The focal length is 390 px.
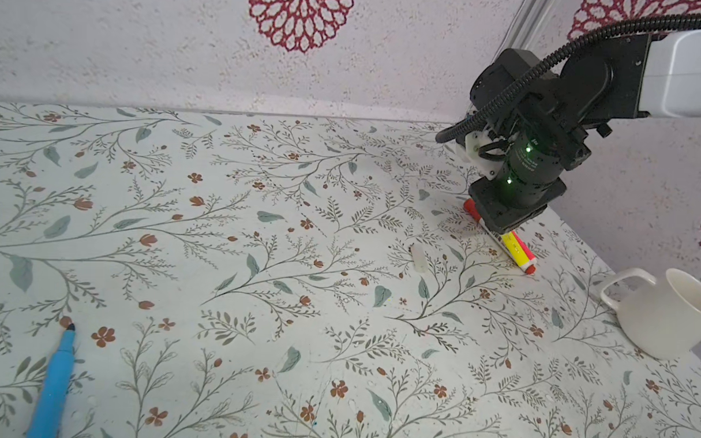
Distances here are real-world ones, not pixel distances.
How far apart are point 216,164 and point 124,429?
12.32 inches

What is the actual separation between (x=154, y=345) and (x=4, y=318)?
0.356ft

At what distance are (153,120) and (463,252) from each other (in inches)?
17.63

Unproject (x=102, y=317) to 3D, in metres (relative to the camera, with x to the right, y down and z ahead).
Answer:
(-0.205, 0.078, 0.328)

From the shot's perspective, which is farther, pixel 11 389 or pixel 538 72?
pixel 538 72

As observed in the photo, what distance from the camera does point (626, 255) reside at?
0.660 metres

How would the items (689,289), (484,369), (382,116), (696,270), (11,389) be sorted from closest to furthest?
1. (11,389)
2. (484,369)
3. (689,289)
4. (696,270)
5. (382,116)

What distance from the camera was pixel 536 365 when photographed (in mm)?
431

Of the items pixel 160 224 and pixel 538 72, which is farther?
pixel 160 224

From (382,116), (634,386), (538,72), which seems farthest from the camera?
(382,116)

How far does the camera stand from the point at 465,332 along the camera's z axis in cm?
43.5

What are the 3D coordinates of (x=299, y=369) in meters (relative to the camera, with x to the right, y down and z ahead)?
(-0.047, 0.128, 0.344)

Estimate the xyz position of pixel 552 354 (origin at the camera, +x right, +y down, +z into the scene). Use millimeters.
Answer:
(246, 155, 450)

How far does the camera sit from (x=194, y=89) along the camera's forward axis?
1.995 ft

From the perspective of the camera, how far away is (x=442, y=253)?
0.522m

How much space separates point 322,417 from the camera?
1.048 ft

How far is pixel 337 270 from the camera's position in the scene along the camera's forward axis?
1.456ft

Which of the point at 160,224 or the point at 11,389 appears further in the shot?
the point at 160,224

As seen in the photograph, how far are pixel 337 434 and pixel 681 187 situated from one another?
2.100 ft

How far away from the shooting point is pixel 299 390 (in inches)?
13.01

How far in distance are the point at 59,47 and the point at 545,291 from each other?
0.694 m

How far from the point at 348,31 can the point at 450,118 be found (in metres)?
0.332

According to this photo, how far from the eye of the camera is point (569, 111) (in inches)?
13.22
